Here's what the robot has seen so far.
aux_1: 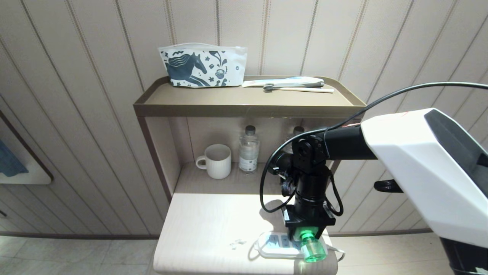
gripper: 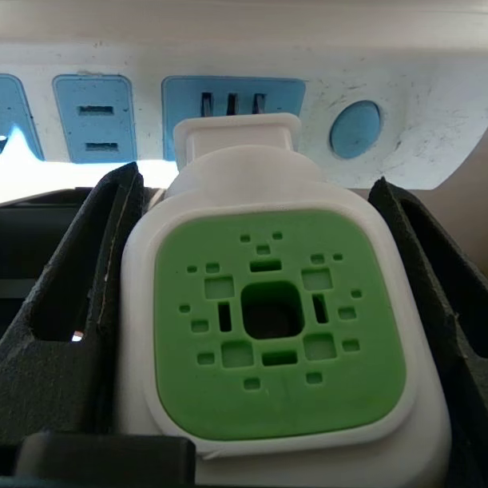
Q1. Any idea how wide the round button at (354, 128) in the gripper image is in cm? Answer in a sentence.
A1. To grasp the round button at (354, 128) in the gripper image, the gripper must open about 1.7 cm.

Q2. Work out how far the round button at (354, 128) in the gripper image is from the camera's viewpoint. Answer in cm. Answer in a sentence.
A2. The round button at (354, 128) in the gripper image has a depth from the camera of 17.4 cm.

